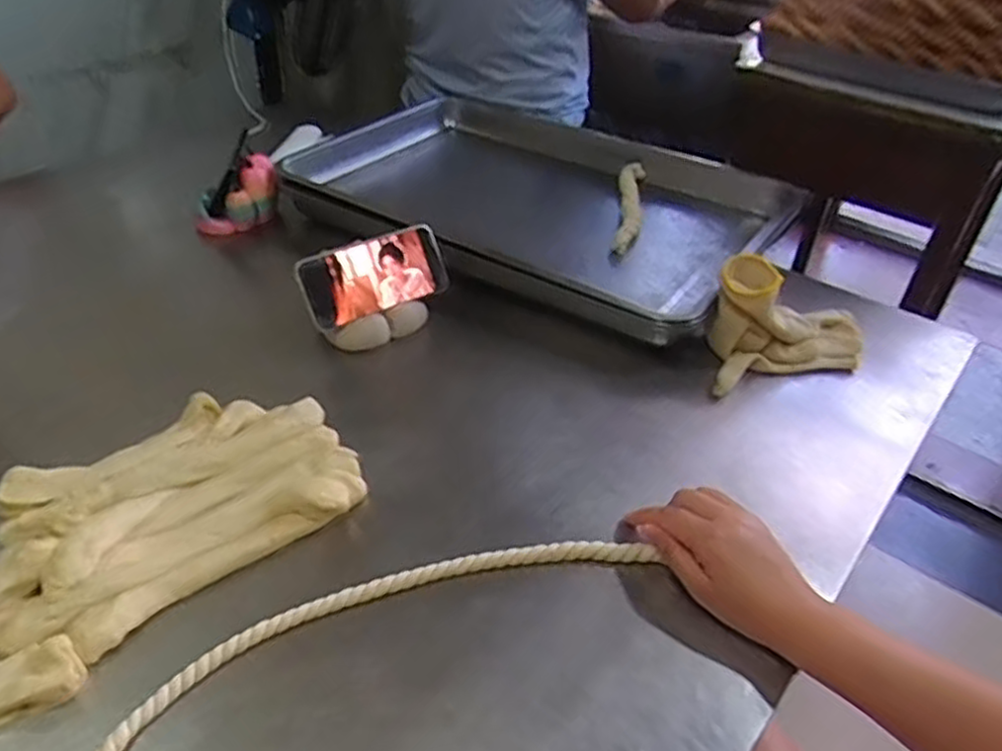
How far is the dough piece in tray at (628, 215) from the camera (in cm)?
95.2
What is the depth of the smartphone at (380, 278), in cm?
75.2
